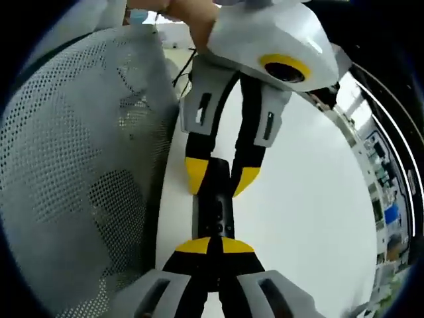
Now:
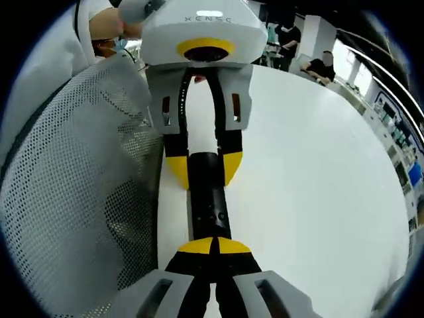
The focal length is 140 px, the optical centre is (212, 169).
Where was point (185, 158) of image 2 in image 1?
[206, 162]
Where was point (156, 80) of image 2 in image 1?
[201, 72]
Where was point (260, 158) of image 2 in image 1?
[264, 174]
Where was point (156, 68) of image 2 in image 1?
[213, 59]
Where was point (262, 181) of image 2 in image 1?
[263, 197]
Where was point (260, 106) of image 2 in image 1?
hidden
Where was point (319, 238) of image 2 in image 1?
[302, 256]
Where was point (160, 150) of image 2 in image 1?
[164, 142]
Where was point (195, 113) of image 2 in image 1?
hidden
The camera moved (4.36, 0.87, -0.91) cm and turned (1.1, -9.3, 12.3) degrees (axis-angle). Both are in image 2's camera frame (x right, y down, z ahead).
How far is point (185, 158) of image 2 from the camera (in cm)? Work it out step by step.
In image 1: (206, 162)
Lens distortion: small
With the camera's turn undone = (206, 162) rotated by (-1.1, 9.3, -12.3) degrees = (228, 164)
Shift in x = 228 - 185 = 43 px
Pixels from centre = 228 - 212 = 16 px
Depth = (focal length · move right - pixels from centre · move ahead) / shift = (140 · 4.36 - 16 · (-0.91)) / 43 = (610.4 - (-14.56)) / 43 = 624.96 / 43 = 14.5 cm
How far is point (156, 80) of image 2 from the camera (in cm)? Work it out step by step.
In image 1: (201, 72)
Lens distortion: too large to triangulate
Depth by eye ≈ 10.0 cm
